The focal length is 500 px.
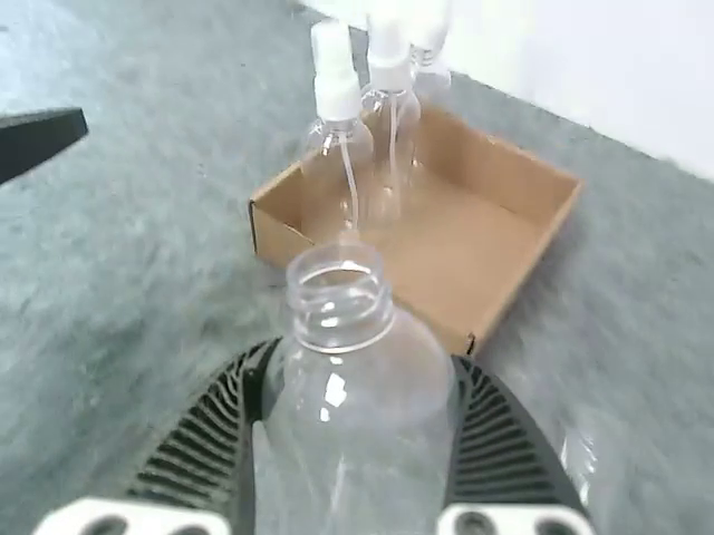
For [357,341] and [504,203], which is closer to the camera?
[357,341]

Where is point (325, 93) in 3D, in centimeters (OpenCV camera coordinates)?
(-2.2, -9.4, 27.0)

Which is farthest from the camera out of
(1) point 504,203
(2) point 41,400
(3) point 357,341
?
(1) point 504,203

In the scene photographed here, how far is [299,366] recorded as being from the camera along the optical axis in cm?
11.3

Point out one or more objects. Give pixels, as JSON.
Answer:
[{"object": "uncapped bottle", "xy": [338, 301]}]

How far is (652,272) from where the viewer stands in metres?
0.346

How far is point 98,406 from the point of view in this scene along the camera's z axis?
0.866 feet

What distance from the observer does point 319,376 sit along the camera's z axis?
0.111m

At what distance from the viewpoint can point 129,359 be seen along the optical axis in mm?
280

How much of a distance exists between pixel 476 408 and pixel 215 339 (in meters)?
0.216

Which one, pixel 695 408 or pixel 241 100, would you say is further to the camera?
pixel 241 100

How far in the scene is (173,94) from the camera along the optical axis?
1.372ft

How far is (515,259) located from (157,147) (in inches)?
10.77

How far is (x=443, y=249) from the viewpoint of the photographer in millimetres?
338

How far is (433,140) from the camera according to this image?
1.224ft

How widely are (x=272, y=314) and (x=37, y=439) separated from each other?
133mm

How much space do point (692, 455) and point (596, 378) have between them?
60 millimetres

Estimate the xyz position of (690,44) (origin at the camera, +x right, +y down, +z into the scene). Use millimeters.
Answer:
(252, -175, 391)
